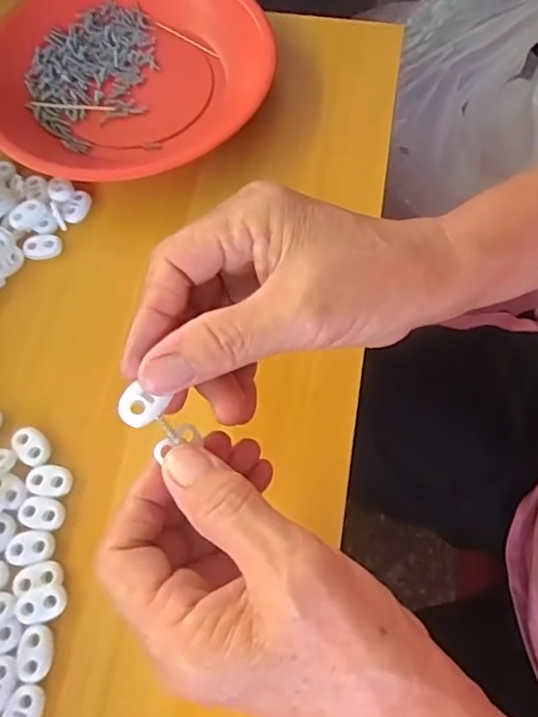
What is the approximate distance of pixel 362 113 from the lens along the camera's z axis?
0.41 metres

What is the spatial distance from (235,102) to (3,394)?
0.735 feet

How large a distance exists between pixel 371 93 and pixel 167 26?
0.16 meters

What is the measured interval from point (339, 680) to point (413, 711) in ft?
0.08

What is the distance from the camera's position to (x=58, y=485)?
1.022 ft

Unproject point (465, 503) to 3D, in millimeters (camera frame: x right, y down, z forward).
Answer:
(139, 101, 417)

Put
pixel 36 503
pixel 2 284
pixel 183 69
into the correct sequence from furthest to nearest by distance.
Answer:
1. pixel 183 69
2. pixel 2 284
3. pixel 36 503

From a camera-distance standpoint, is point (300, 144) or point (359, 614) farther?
point (300, 144)

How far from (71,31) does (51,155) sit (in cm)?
11.9

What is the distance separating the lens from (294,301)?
0.691 ft

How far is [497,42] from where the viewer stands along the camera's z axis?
484mm

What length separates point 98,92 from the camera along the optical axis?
0.40m

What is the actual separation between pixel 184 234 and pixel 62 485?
159mm

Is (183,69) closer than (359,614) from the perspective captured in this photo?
No

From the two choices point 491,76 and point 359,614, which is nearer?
point 359,614

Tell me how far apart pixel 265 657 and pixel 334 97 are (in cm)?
35.8

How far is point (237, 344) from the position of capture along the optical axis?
0.706 feet

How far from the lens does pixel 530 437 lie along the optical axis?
1.290ft

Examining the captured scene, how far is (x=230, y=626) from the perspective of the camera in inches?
7.70

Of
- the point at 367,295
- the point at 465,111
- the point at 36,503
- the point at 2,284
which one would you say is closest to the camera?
the point at 367,295

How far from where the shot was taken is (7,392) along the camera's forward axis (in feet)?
1.09

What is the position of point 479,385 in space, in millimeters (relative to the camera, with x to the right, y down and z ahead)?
(143, 18, 394)

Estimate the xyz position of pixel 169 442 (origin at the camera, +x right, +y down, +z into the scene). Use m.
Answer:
(-0.037, 0.031, 0.229)
